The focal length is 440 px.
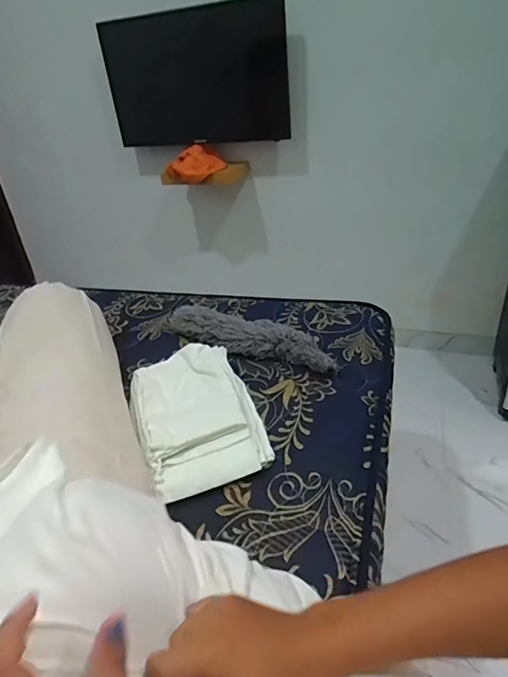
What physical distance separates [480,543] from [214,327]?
90.9cm

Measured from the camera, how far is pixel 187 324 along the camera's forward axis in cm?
98.7

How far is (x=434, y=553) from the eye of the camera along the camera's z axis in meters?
1.108

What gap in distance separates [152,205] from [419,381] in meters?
1.286

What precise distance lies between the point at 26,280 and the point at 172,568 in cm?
217.5

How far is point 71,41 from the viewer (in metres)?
1.529

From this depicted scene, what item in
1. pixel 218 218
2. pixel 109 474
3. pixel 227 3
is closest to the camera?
pixel 109 474

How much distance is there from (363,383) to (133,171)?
55.32 inches

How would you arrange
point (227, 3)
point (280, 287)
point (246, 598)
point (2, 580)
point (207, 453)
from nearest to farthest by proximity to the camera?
point (2, 580), point (246, 598), point (207, 453), point (227, 3), point (280, 287)

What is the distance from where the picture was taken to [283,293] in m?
2.058

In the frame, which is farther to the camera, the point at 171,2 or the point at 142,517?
the point at 171,2

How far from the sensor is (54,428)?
1.954 ft

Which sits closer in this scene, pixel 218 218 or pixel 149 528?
pixel 149 528

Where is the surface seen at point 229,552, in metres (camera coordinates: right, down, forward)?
(-0.024, 0.212, 0.432)

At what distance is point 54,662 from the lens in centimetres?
28.7

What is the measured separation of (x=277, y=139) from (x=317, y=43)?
334 millimetres

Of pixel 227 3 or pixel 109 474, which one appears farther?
pixel 227 3

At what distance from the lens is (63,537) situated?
1.088 ft

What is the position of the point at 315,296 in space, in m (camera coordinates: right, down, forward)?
(0.282, -0.196, 2.015)

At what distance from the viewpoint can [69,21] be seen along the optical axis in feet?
4.849

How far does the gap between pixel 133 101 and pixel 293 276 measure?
3.037ft

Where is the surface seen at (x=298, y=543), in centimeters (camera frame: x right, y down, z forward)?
(5.8, 26.6, 56.6)

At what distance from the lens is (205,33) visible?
1.407 metres
